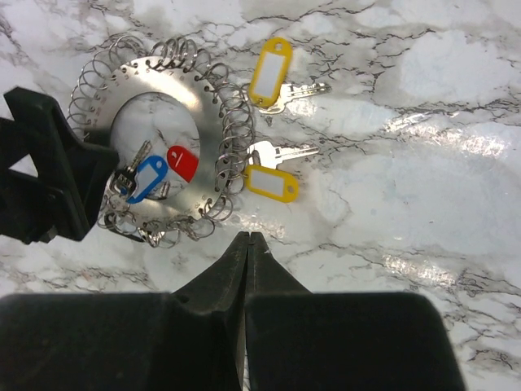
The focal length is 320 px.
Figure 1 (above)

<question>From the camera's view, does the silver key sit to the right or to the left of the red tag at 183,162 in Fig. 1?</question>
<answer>right</answer>
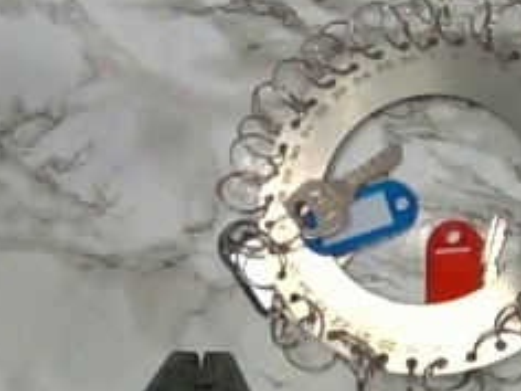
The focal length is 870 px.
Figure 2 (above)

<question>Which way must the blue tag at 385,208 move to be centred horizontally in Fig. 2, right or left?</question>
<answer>left</answer>
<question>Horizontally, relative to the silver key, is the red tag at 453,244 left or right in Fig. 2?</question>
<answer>right</answer>
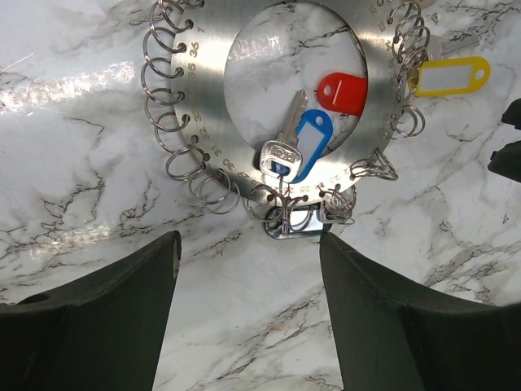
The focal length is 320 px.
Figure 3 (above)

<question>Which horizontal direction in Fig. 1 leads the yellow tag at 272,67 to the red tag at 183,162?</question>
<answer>left</answer>
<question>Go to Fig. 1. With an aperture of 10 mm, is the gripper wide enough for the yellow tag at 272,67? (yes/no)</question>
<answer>no</answer>
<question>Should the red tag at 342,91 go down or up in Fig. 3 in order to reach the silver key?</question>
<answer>down</answer>
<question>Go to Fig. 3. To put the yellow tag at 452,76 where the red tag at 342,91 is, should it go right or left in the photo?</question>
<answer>left</answer>
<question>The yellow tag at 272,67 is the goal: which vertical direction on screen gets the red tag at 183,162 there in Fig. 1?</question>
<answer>up</answer>
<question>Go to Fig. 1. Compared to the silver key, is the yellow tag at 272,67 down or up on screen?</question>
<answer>up</answer>
